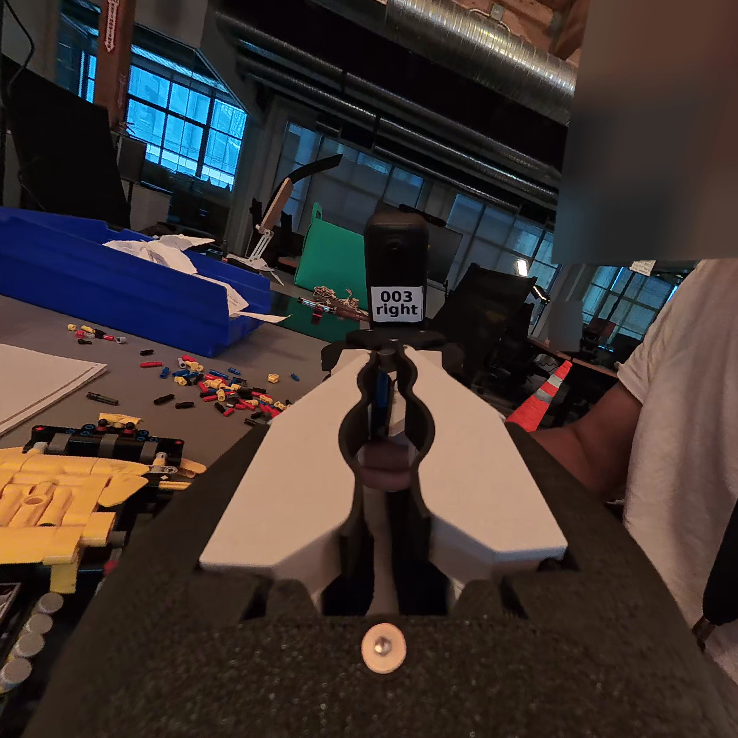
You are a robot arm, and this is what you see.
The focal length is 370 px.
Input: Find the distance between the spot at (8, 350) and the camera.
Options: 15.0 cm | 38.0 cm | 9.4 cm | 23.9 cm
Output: 38.0 cm
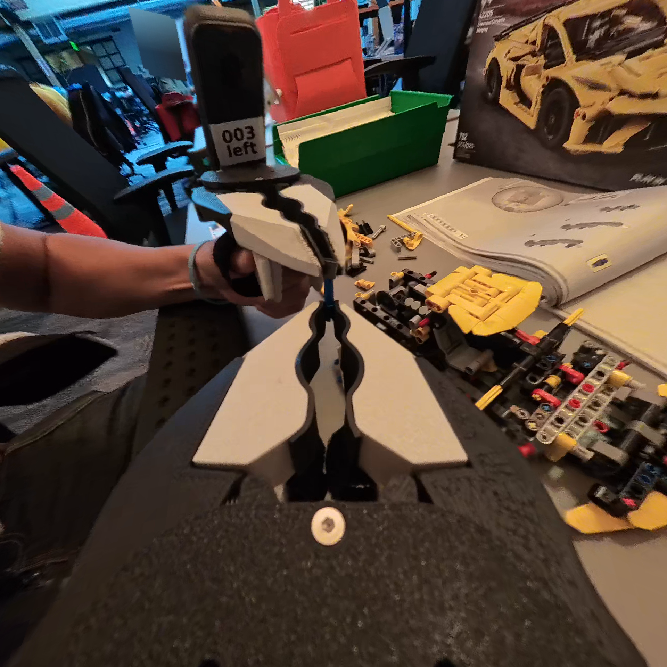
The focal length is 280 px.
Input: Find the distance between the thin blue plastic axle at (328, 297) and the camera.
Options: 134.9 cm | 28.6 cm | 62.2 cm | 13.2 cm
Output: 13.2 cm
